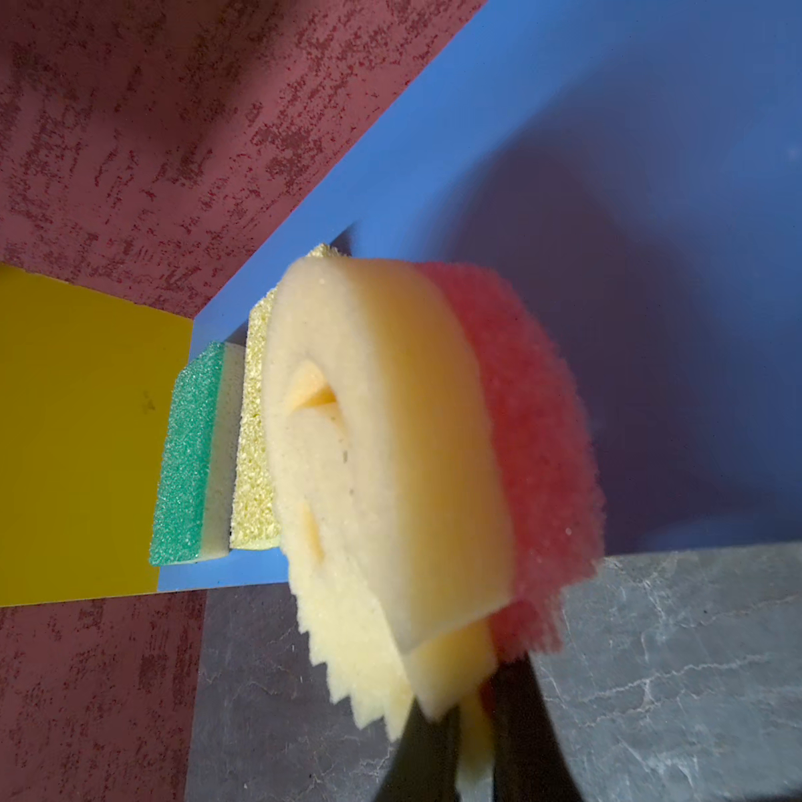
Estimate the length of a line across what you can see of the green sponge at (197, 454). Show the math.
Actual size ≈ 11.6 cm
Edges: (188, 562), (206, 348)
Apparent size = √((206 − 188)² + (562 − 348)²) = 215 px
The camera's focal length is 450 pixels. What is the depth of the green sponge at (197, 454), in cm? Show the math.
Depth = focal length × actual size / apparent size = 450 × 11.6 / 215 = 24.3 cm
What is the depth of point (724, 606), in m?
0.209
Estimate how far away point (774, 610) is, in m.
0.197
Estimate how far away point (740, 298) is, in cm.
9.7
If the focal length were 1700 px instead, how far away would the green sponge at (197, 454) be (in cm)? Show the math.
Depth = focal length × actual size / apparent size = 1700 × 11.6 / 215 = 91.7 cm
